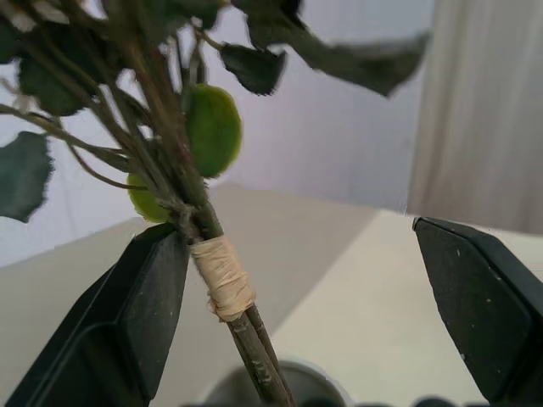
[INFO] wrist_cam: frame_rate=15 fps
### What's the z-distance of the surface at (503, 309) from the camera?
6.4 centimeters

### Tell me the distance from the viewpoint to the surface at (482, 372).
7.1 centimeters

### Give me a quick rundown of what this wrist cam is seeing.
Two black gripper fingers are open on either side of the view, with a bundle of leafy stems bound by a pale wrap near the left one. Below the stems is a round grey opening, on a light surface. A pale wall and a beige curtain-like panel fill the background.

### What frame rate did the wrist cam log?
The log shows 15 fps.

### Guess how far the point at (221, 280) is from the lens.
9.6 centimeters

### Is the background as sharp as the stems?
No, the background is softer and blurrier than the wrapped part of the stems.

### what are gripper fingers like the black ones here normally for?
They close around objects so they can be grasped and held.

